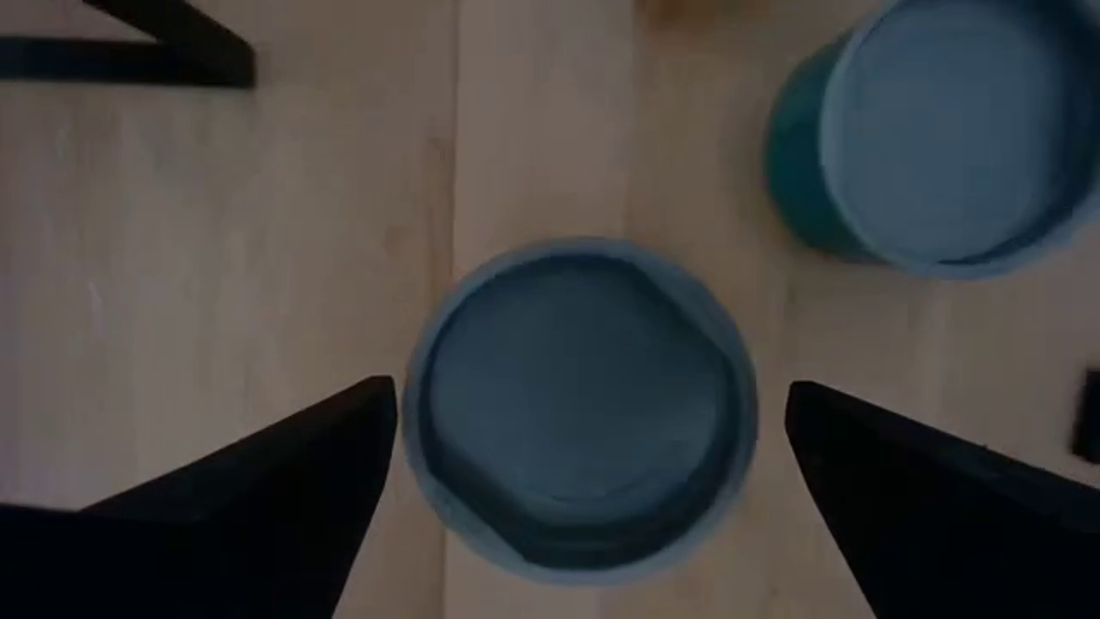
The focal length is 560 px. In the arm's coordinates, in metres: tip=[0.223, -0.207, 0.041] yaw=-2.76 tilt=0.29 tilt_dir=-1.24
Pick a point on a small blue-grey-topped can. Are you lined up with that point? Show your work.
Small blue-grey-topped can: pixel (581, 386)
Spot straight below the gripper: (604, 410)
Gap right in the image ~ -0.004 m
Gap up in the image ~ 0.005 m
Image right, in the arm's axes = (cos(yaw), sin(yaw)) = (cos(-2.76), sin(-2.76)) = (-0.928, -0.372)
Image up, in the arm's axes = (-sin(yaw), cos(yaw)) = (0.372, -0.928)
Move = gap right * image right + gap up * image up = -0.004 * (-0.928, -0.372) + 0.005 * (0.372, -0.928) = (0.006, -0.003) m
Goal = tip + move = (0.223, -0.207) + (0.006, -0.003) = (0.229, -0.210) m
Distance to move = sqrt(0.006**2 + (-0.003)**2) = 0.007 m
Lined up (within 0.02 m)? 0.007 < 0.02, so yes
